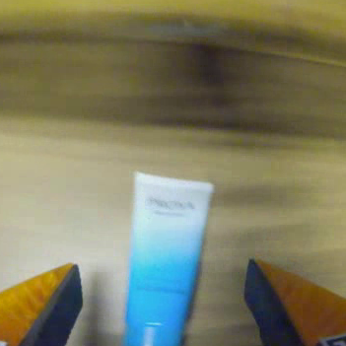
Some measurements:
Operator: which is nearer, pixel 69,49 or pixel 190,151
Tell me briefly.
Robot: Between pixel 190,151 and pixel 69,49, the nearer to the camera turns out to be pixel 190,151.
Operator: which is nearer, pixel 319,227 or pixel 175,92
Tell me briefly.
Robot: Between pixel 175,92 and pixel 319,227, the nearer to the camera turns out to be pixel 319,227.
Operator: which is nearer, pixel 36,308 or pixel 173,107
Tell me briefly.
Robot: Between pixel 173,107 and pixel 36,308, the nearer to the camera turns out to be pixel 36,308.
